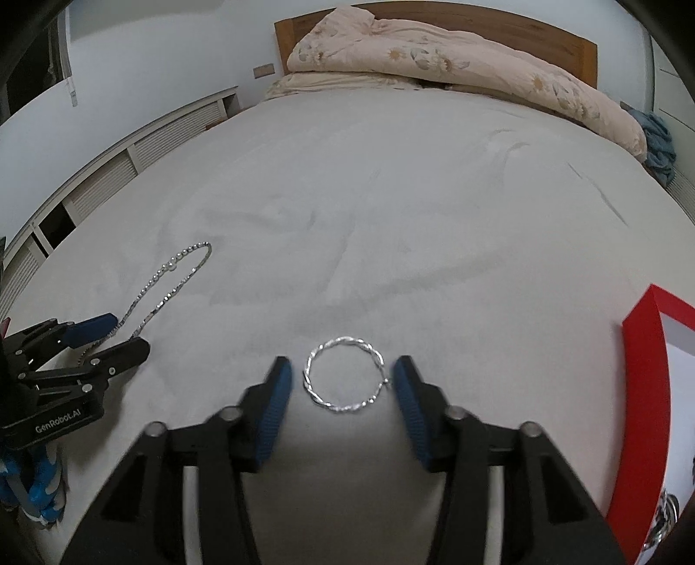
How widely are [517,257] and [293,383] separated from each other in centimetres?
15.8

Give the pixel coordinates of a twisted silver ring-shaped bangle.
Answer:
(343, 373)

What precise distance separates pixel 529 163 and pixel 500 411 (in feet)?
1.07

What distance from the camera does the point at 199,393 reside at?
11.6 centimetres

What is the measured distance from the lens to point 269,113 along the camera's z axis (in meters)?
0.66

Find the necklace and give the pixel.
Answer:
(173, 278)

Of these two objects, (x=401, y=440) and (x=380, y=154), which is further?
(x=380, y=154)

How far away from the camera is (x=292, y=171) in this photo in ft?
0.91

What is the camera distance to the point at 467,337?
12.0cm

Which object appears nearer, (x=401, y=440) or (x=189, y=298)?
(x=401, y=440)

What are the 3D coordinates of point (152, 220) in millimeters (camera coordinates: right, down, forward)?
(-244, -92, 268)

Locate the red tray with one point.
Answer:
(642,391)

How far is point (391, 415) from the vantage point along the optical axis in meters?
0.10

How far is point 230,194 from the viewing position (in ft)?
0.86

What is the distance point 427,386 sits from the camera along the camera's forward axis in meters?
0.09

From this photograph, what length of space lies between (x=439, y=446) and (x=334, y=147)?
34.9cm

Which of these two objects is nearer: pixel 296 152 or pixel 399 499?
pixel 399 499

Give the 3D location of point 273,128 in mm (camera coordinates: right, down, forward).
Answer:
(-147, -342, 469)

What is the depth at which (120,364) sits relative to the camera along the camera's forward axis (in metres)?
0.12

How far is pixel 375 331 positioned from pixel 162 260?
0.20m
